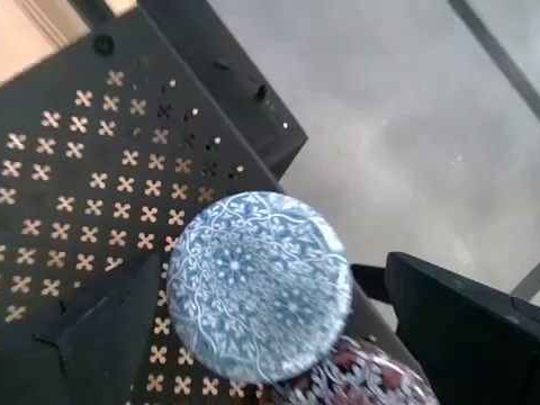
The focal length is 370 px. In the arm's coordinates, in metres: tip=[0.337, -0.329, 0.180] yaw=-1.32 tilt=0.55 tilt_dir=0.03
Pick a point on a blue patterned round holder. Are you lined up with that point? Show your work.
Blue patterned round holder: at (259, 282)
Where the gripper would land: (272, 266)
Gap right in the image ≈ -0.004 m
Gap up in the image ≈ -0.005 m
Image right, in the arm's axes = (cos(yaw), sin(yaw)) = (cos(-1.32), sin(-1.32)) = (0.248, -0.969)
Image up, in the arm's axes = (-sin(yaw), cos(yaw)) = (0.969, 0.248)
Move = gap right · image right + gap up · image up = -0.004 · (0.248, -0.969) + (-0.005) · (0.969, 0.248) = (-0.006, 0.003) m
Target = tip + move = (0.337, -0.329) + (-0.006, 0.003) = (0.331, -0.326) m
Length of the move = √((-0.006)² + 0.003²) = 0.007 m
Lined up (within 0.02 m)? 0.007 < 0.02, so yes
